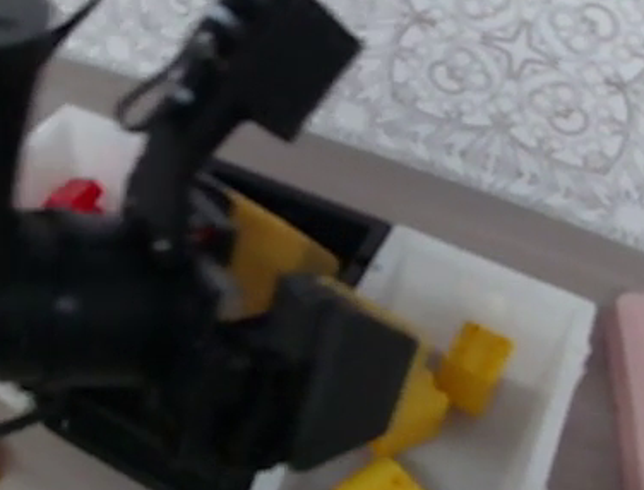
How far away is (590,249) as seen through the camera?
1.669ft

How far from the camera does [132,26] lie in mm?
635

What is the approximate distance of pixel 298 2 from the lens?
0.205 m

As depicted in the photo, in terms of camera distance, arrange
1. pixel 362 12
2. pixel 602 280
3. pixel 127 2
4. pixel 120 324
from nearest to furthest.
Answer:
pixel 120 324 < pixel 602 280 < pixel 362 12 < pixel 127 2

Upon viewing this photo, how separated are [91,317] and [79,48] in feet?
1.823

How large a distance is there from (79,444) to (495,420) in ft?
0.766

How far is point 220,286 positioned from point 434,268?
0.202 m

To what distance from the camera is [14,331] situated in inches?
7.54

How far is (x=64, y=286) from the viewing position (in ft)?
0.650

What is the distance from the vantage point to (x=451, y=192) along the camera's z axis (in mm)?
544

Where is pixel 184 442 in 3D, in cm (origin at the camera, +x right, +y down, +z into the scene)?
(-4.3, 6.1, 21.3)

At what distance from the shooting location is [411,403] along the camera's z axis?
371mm

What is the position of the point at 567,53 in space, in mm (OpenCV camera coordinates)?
(173, -136, 474)

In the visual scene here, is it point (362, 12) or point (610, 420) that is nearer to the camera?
point (610, 420)

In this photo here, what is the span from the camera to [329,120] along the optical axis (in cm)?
60.6

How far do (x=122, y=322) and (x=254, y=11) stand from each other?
102 mm

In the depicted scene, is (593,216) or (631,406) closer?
(631,406)

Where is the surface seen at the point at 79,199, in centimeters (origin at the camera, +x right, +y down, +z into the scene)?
(-15.9, -3.0, 45.1)

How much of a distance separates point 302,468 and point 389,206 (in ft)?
1.057

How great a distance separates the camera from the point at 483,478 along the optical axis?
37.5 centimetres

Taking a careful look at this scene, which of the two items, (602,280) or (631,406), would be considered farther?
(602,280)

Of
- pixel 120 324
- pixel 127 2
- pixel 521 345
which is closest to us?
pixel 120 324

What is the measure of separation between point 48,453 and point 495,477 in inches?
9.89
